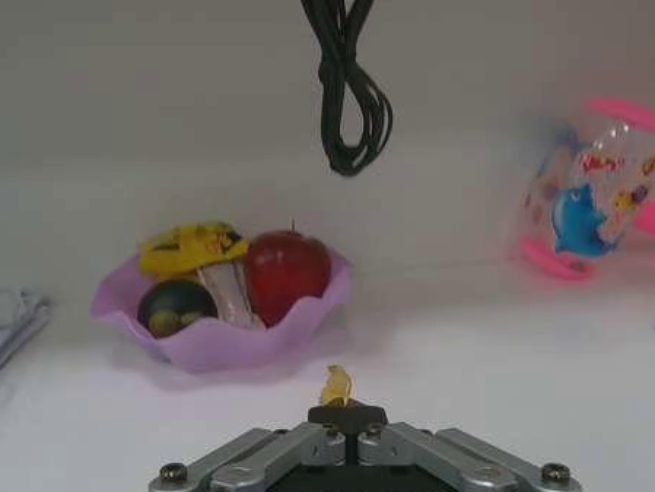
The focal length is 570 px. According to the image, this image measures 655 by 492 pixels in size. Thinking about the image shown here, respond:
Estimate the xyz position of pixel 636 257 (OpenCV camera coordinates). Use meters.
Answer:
(0.339, 0.014, 0.632)

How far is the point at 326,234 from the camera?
0.601 m

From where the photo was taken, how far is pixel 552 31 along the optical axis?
0.573 metres

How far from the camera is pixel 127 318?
1.348 feet

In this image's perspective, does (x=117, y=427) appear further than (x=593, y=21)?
No

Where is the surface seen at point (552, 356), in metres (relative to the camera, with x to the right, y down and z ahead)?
(0.174, 0.086, 0.440)

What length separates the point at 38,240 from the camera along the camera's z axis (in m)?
0.560

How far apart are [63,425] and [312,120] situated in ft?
1.143

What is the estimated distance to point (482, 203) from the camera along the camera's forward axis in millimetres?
617

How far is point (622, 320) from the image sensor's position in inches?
19.37

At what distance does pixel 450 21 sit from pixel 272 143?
203 millimetres

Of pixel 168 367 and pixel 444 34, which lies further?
pixel 444 34

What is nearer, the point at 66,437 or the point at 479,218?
the point at 66,437

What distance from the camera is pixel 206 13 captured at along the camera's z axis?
0.521m

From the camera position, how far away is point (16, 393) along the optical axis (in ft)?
1.361

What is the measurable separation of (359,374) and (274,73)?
293 mm

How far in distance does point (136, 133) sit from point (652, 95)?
525mm
